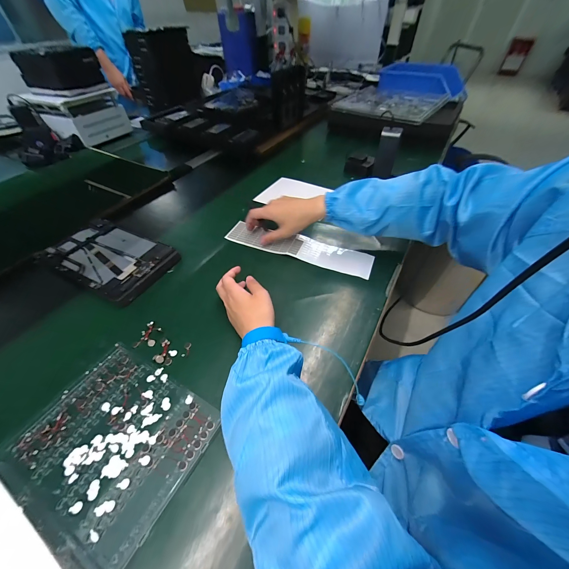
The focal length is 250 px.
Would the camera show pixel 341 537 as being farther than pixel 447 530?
No

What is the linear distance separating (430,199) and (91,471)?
0.603m

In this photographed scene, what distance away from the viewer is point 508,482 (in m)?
0.181

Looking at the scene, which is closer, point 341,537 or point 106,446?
point 341,537

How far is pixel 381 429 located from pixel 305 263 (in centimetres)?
32.3

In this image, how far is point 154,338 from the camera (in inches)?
15.57

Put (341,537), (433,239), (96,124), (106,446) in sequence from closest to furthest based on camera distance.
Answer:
1. (341,537)
2. (106,446)
3. (433,239)
4. (96,124)

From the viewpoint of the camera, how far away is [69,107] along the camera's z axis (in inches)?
32.44

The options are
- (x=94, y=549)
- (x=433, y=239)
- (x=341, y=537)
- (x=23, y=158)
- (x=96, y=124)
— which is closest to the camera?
(x=341, y=537)

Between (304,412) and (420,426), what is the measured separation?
187 millimetres

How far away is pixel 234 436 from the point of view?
10.43 inches

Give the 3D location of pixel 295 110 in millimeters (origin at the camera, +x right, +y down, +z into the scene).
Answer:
(48, -741, 1058)

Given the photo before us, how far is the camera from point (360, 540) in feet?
0.658

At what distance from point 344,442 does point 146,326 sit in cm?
33.6

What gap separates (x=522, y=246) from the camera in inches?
10.36

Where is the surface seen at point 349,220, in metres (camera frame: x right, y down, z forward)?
(0.117, -0.116, 0.451)

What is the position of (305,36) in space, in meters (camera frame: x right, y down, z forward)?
(0.120, -1.441, 1.446)

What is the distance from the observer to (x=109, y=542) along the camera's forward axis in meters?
0.248

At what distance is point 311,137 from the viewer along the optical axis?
1.053 metres

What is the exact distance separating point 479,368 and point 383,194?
1.004ft

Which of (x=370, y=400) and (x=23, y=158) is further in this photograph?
(x=23, y=158)

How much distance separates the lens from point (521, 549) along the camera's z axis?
204mm

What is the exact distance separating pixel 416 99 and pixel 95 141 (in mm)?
1203
